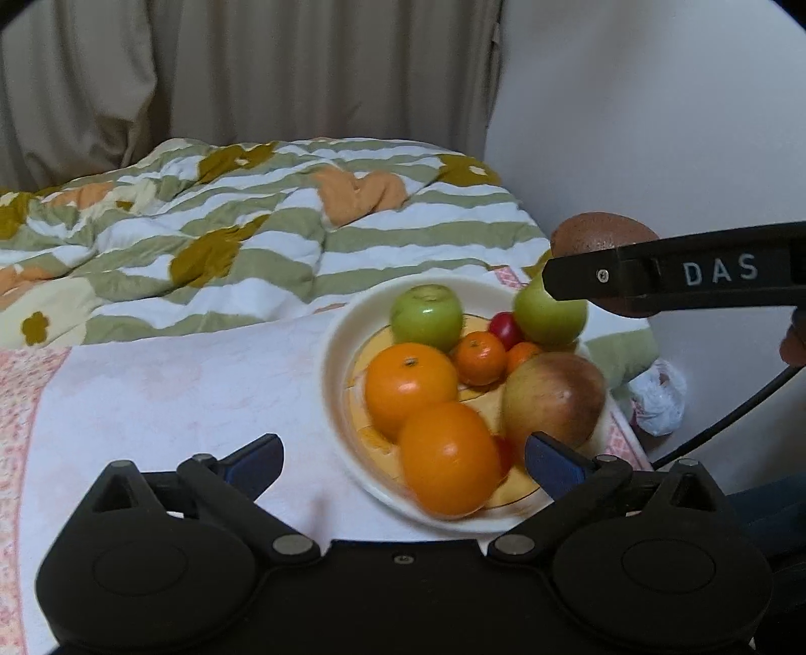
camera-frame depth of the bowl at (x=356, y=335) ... 10.5 inches
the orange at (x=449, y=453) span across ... 1.8 inches
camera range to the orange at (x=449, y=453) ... 6.4 inches
